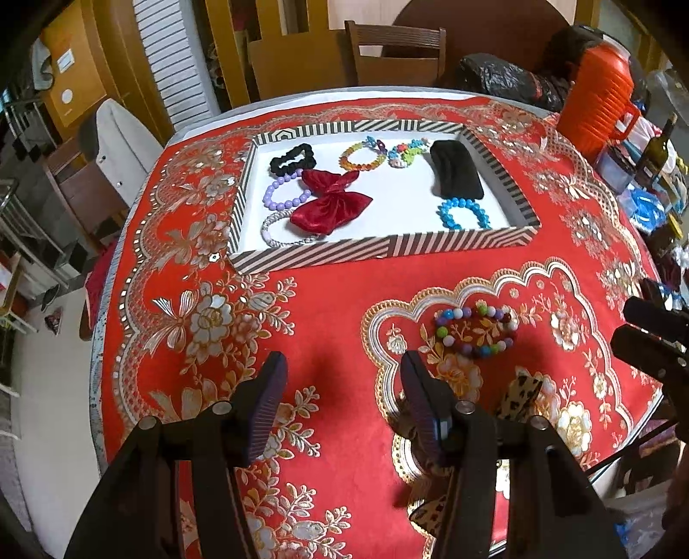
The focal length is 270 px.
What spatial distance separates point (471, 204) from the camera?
280 mm

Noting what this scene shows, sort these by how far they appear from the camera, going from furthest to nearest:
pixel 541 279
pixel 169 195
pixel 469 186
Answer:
1. pixel 169 195
2. pixel 469 186
3. pixel 541 279

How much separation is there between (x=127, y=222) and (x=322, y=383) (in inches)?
15.57

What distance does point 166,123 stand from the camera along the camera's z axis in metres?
0.76

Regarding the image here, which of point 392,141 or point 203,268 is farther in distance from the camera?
point 392,141

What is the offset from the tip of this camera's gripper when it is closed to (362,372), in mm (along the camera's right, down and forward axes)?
(14, 32, 73)

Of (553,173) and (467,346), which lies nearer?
(467,346)

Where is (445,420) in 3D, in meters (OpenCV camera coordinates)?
(0.032, 0.041, 0.072)

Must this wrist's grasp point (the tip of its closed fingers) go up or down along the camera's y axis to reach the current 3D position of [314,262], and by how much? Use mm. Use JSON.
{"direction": "up", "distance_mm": 59}

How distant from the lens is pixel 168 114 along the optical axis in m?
0.73

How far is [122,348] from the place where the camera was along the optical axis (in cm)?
21.2

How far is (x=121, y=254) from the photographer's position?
0.28 metres

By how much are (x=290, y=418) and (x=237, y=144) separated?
0.43m

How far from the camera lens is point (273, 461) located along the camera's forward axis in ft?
0.56

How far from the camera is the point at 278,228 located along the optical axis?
0.903ft

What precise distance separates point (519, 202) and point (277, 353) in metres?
0.31

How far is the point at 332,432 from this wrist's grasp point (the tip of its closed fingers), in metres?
0.09

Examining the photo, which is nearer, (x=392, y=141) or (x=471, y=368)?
(x=471, y=368)

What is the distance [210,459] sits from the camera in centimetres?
5.3

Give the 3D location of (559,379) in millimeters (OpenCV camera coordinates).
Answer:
(210, 89, 185)

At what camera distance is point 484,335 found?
0.699 feet

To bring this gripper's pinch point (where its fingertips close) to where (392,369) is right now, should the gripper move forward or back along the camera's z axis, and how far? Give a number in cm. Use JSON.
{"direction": "forward", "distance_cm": 7.4}

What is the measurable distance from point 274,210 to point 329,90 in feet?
1.45

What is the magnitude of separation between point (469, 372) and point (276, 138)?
0.38 metres

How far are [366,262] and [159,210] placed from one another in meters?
0.32

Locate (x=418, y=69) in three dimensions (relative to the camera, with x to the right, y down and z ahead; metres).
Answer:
(0.274, -0.823, 0.709)

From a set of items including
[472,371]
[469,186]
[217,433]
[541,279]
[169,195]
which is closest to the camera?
[217,433]
